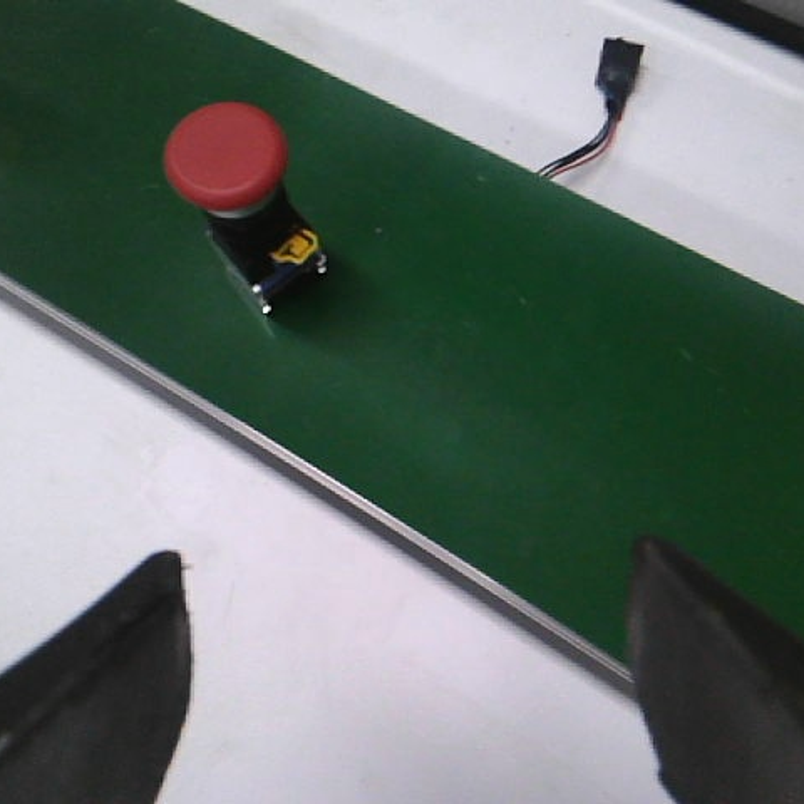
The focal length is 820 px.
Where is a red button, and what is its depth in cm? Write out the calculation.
Pixel: (228, 151)
Endpoints: (164, 156), (287, 156)
Span in the image = 287 - 164 = 123 px
Physical span ≈ 3.5 cm
Depth = focal length · physical span / span in the image = 820 · 3.5 / 123 = 23.3 cm
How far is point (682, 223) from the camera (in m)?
0.394
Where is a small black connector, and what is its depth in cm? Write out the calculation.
Pixel: (618, 59)
Endpoints: (606, 108), (625, 40)
Span in the image = √((625 - 606)² + (108 - 40)²) = 71 px
Physical span ≈ 3.5 cm
Depth = focal length · physical span / span in the image = 820 · 3.5 / 71 = 40.4 cm
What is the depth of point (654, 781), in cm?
31.6
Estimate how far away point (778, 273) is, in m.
0.383
